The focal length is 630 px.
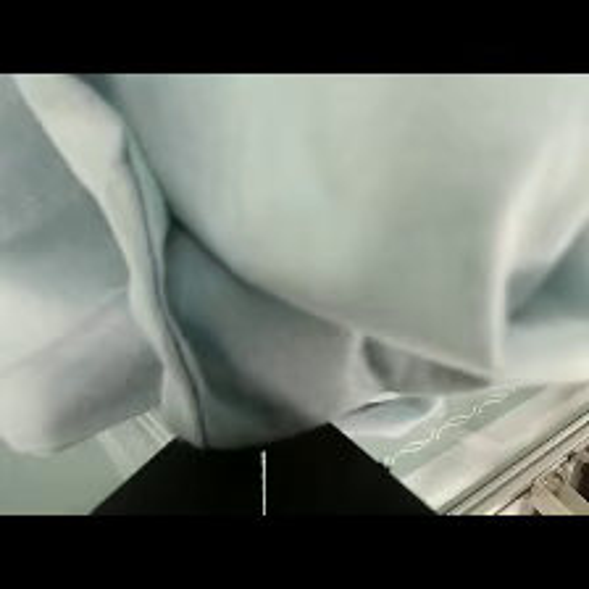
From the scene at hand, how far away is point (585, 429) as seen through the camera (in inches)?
19.10

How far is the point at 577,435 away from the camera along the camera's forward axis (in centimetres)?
48.1
